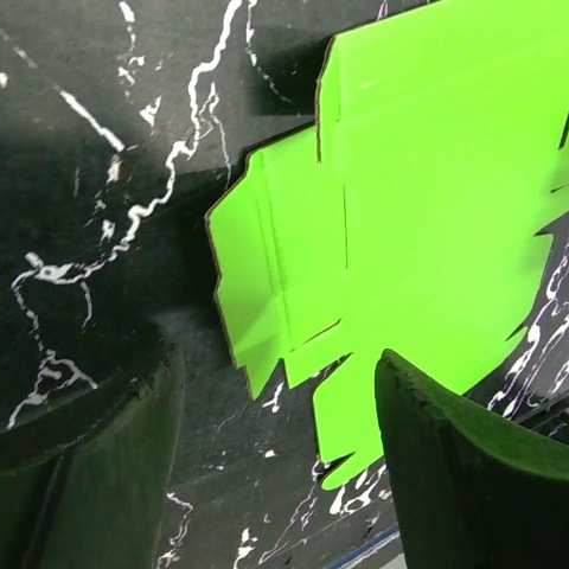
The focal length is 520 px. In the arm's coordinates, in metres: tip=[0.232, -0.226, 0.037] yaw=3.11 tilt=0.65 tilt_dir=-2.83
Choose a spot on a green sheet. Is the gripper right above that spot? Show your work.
Green sheet: at (491, 97)
Where the gripper would land: (241, 314)
Gap right in the picture ≈ 0.107 m
Gap up in the picture ≈ 0.047 m
Picture right, in the arm's axes = (cos(yaw), sin(yaw)) = (cos(3.11), sin(3.11)) = (-1.000, 0.032)
Picture up, in the arm's axes = (-sin(yaw), cos(yaw)) = (-0.032, -1.000)
Move = gap right × picture right + gap up × picture up = 0.107 × (-1.000, 0.032) + 0.047 × (-0.032, -1.000) = (-0.109, -0.044) m
Target = tip + move = (0.232, -0.226) + (-0.109, -0.044) = (0.123, -0.270) m
Length of the move = √((-0.109)² + (-0.044)²) = 0.118 m
Lined up (within 0.02 m)? 0.118 ≥ 0.02, so no
